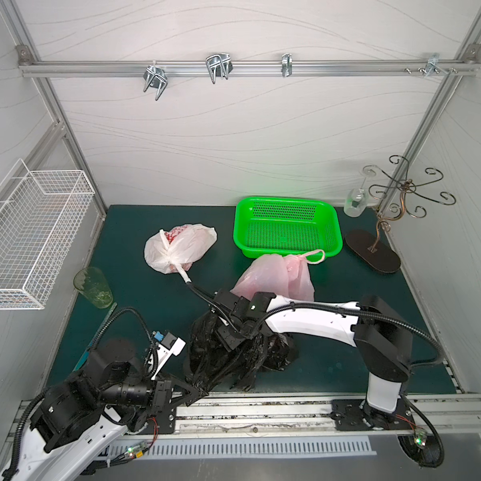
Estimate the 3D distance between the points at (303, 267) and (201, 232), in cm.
38.3
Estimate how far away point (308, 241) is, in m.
1.129
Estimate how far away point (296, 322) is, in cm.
54.8
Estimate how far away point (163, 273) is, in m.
0.973
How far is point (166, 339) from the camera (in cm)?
59.5
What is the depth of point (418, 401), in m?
0.787
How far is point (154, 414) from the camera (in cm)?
52.6
